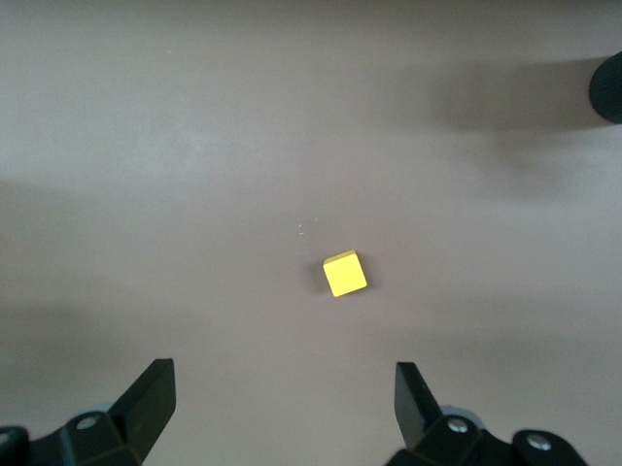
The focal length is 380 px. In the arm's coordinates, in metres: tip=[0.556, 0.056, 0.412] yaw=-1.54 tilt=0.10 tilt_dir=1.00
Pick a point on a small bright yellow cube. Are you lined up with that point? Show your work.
Small bright yellow cube: at (342, 269)
Going straight down, the gripper lands at: (326, 257)
Offset right in the picture: about 0.025 m
Offset up in the picture: about -0.013 m
Picture right, in the arm's axes = (cos(yaw), sin(yaw)) = (cos(-1.54), sin(-1.54)) = (0.031, -1.000)
Picture up, in the arm's axes = (-sin(yaw), cos(yaw)) = (1.000, 0.031)
Move = offset right * picture right + offset up * picture up = 0.025 * (0.031, -1.000) + (-0.013) * (1.000, 0.031) = (-0.012, -0.025) m
Goal = tip + move = (0.556, 0.056) + (-0.012, -0.025) = (0.544, 0.031) m
Distance to move = sqrt((-0.012)^2 + (-0.025)^2) = 0.028 m
Lined up (within 0.02 m)? 0.028 >= 0.02, so no
